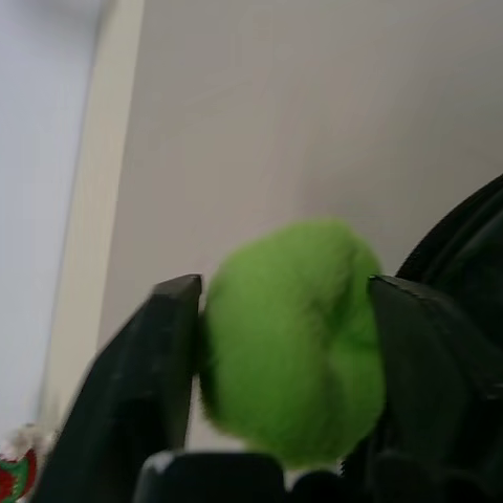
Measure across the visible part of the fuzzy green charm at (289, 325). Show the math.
Physical size ~ 5.5 cm
Edges: (285, 228), (296, 467)
Size in pixels = sqrt((296 - 285)**2 + (467 - 228)**2) = 239 px
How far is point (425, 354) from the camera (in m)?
0.073
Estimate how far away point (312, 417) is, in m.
0.084
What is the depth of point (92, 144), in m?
0.552
